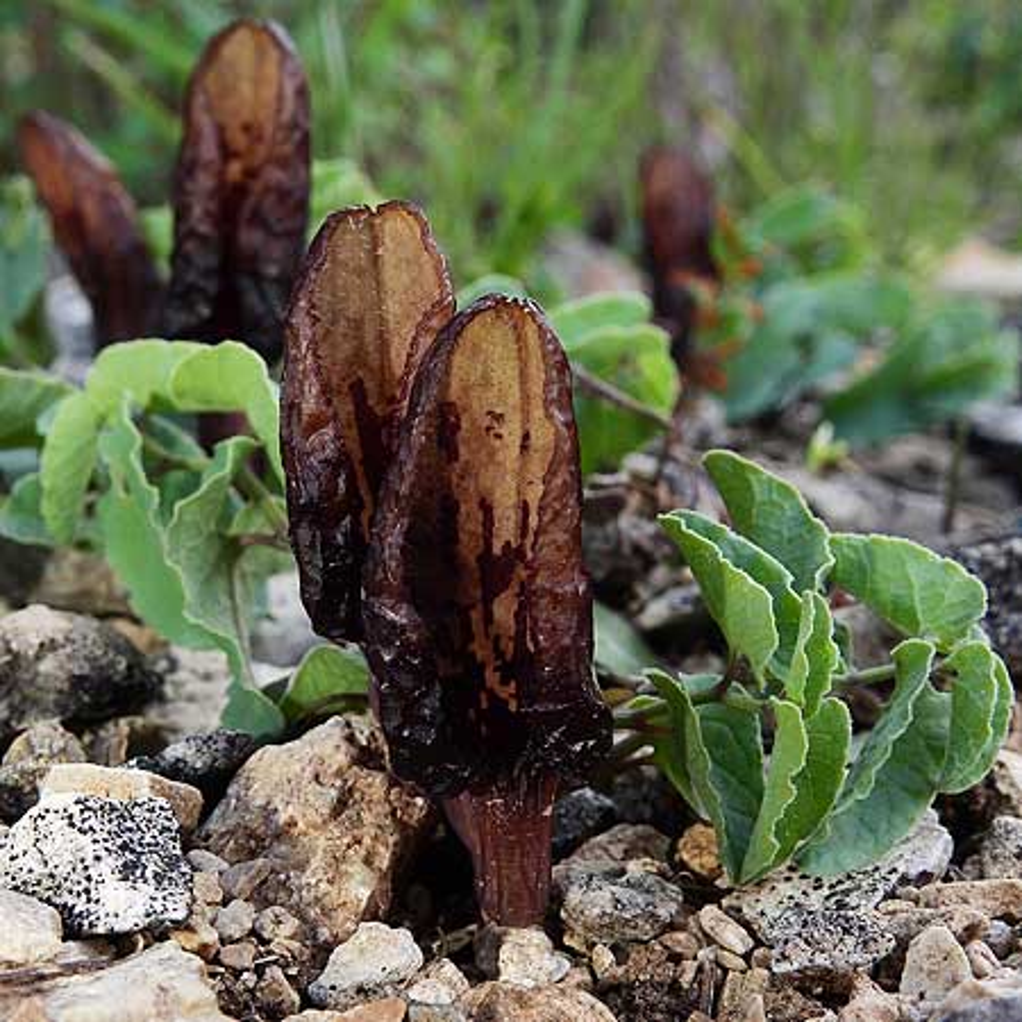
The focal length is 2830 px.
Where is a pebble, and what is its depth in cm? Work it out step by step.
Position in the image: (123, 789)
Edge pixels: (46, 775), (200, 802)
Apparent size = √((200 - 46)² + (802 - 775)²) = 156 px
Real size ≈ 2.6 cm
Depth = focal length × real size / apparent size = 2830 × 2.6 / 156 = 47.2 cm
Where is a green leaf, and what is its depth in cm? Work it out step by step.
Position in the image: (141, 537)
Edge pixels: (110, 419), (178, 643)
Apparent size = √((178 - 110)² + (643 - 419)²) = 234 px
Real size ≈ 4.4 cm
Depth = focal length × real size / apparent size = 2830 × 4.4 / 234 = 53.2 cm
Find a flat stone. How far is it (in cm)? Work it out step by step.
Position in the image: (321, 825)
Edge pixels: (235, 895), (384, 771)
Apparent size = √((384 - 235)² + (895 - 771)²) = 194 px
Real size ≈ 3.2 cm
Depth = focal length × real size / apparent size = 2830 × 3.2 / 194 = 46.7 cm
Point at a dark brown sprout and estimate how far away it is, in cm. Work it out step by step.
Position in the image: (94, 228)
Edge pixels: (39, 112), (144, 334)
Apparent size = √((144 - 39)² + (334 - 112)²) = 246 px
Real size ≈ 5.8 cm
Depth = focal length × real size / apparent size = 2830 × 5.8 / 246 = 66.7 cm
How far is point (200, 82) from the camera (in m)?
0.586
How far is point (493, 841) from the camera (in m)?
0.460
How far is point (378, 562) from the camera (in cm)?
43.3
